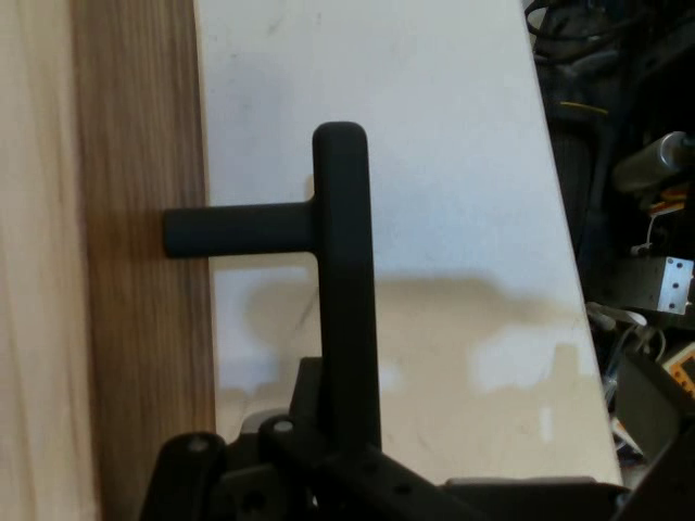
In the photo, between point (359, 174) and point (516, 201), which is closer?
point (359, 174)

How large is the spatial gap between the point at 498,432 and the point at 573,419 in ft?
0.089

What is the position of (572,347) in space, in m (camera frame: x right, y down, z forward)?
(0.081, 0.032, 0.239)

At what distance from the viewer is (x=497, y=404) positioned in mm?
240

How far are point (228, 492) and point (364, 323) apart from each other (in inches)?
2.17

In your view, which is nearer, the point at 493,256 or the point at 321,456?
the point at 321,456

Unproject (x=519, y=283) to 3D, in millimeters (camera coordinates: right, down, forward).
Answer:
(62, 9, 239)

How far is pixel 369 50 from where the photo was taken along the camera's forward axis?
0.240 metres

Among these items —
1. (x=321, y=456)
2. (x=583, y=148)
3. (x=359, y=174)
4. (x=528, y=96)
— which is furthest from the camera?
(x=583, y=148)

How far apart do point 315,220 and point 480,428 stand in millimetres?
120

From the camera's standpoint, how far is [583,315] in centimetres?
24.0

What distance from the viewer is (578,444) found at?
0.239m

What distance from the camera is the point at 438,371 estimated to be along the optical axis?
0.240 meters

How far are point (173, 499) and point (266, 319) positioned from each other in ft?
0.457

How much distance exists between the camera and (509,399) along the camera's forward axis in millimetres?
239

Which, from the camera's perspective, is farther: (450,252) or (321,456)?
(450,252)

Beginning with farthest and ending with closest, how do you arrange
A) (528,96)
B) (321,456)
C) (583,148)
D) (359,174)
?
(583,148), (528,96), (359,174), (321,456)

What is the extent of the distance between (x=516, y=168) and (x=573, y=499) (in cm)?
15.1

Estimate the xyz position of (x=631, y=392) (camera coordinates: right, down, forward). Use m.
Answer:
(0.070, 0.033, 0.164)

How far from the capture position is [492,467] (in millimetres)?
240

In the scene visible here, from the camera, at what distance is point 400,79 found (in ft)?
0.787

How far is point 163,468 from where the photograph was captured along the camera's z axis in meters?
0.113
